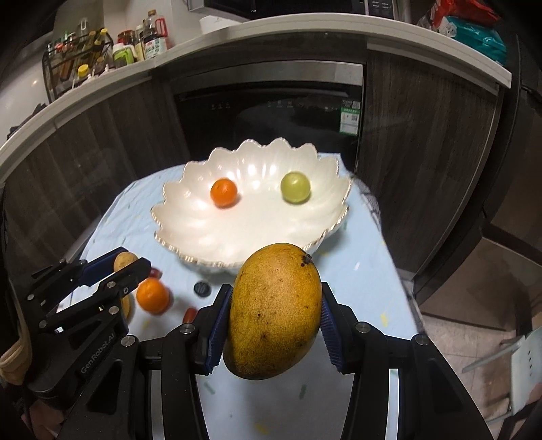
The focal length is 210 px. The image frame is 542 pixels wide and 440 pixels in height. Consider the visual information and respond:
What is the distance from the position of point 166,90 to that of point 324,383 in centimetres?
84.7

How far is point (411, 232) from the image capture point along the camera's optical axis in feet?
1.76

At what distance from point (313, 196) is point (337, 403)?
0.29 metres

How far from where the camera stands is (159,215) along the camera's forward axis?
266 millimetres

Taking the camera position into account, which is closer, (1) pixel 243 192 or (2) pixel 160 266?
(2) pixel 160 266

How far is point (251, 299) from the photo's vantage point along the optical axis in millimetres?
92

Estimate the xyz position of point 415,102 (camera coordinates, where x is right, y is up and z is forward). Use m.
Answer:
(0.295, 0.274, 0.296)

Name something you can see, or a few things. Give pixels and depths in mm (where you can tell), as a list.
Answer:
- pale blue cloth (369,270): 237 mm
- large yellow mango (274,314): 87 mm
- dark blueberry (201,288): 240 mm
- white chair (522,355)
- bowl (189,233): 297 mm

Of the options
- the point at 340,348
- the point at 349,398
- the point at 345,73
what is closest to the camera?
the point at 340,348

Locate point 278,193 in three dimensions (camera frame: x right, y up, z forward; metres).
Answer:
(0.008, 0.067, 0.352)

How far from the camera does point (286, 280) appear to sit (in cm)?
9.4

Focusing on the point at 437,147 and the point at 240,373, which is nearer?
the point at 240,373

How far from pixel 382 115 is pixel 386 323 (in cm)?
41.2

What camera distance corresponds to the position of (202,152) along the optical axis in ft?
2.24

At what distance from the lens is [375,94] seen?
0.33 metres

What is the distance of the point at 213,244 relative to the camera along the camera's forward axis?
0.29 m

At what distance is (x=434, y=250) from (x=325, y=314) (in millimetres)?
657

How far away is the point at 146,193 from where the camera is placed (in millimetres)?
414
